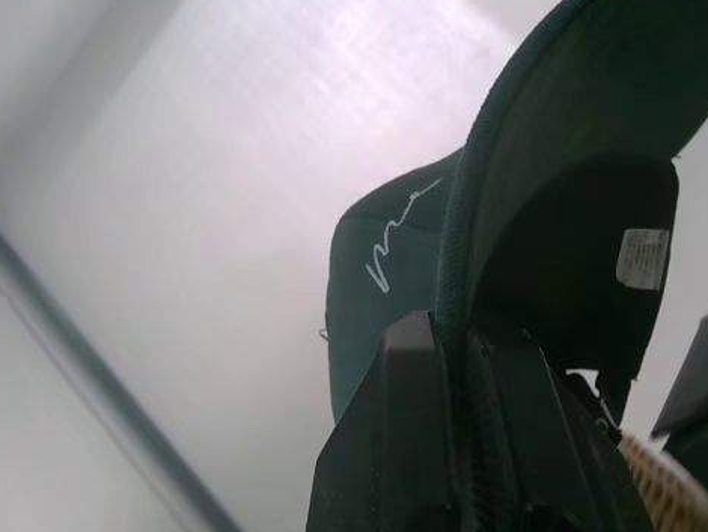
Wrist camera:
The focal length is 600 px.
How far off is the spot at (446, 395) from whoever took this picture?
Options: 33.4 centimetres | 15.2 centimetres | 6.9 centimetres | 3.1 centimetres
6.9 centimetres

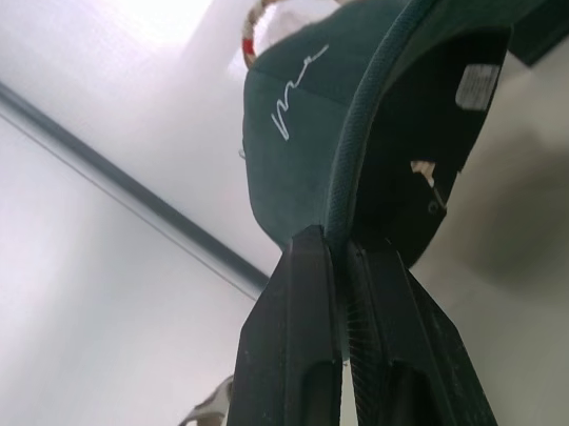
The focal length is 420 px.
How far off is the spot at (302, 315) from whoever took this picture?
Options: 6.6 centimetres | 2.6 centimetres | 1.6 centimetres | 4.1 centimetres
6.6 centimetres

